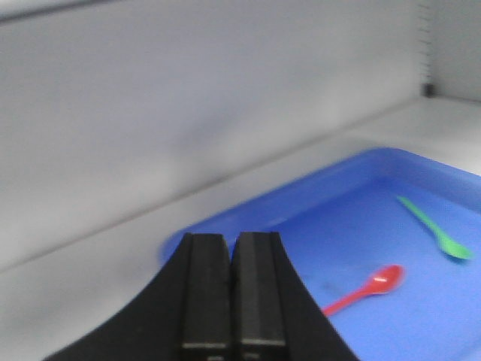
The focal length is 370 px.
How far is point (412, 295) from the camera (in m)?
0.30
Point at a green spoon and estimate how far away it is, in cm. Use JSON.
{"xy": [448, 244], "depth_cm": 33.6}
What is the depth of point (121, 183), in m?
0.49
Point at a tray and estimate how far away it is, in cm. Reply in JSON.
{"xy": [341, 221], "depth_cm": 40.4}
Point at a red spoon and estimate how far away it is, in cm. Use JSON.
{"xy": [388, 277], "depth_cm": 31.0}
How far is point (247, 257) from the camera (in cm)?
10.5
